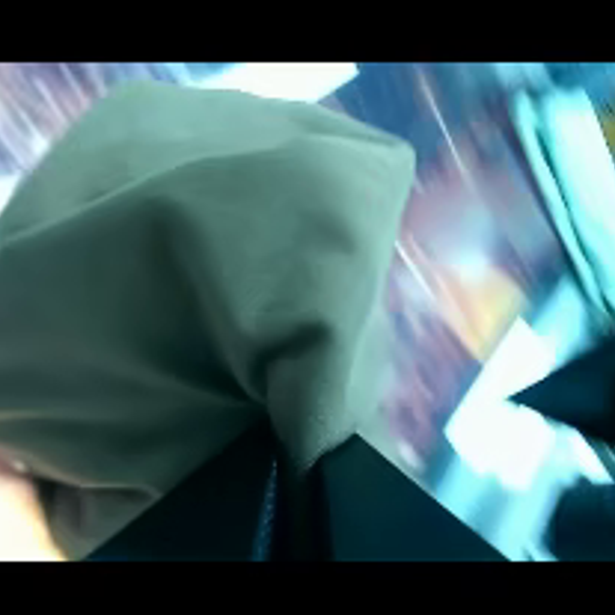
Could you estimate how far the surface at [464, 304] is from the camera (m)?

0.742 m

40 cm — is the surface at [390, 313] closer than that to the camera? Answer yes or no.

No

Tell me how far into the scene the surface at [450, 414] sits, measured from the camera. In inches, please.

26.8 in

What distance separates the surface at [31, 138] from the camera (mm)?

474 mm

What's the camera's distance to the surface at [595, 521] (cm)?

66.2 cm

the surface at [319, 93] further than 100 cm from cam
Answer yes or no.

No

